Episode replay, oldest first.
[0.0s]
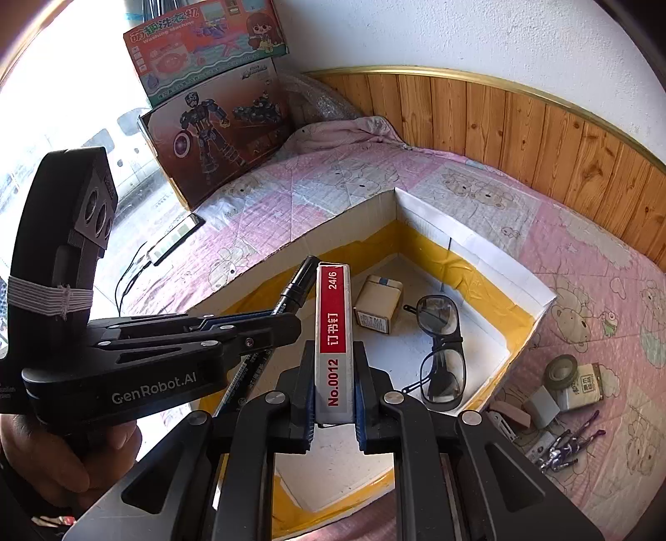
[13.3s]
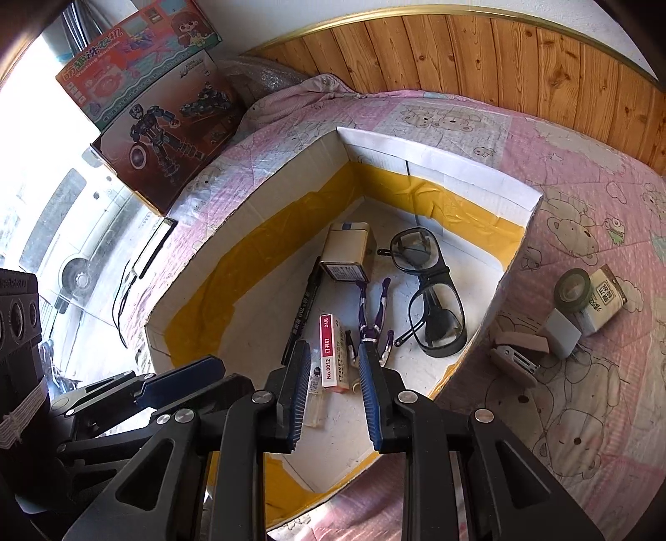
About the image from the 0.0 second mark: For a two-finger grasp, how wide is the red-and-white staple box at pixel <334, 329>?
About 14mm across.
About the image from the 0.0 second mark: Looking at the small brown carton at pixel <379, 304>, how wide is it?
That'd be about 47mm.
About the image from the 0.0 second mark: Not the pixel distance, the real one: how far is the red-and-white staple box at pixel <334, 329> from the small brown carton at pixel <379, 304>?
Approximately 191mm.
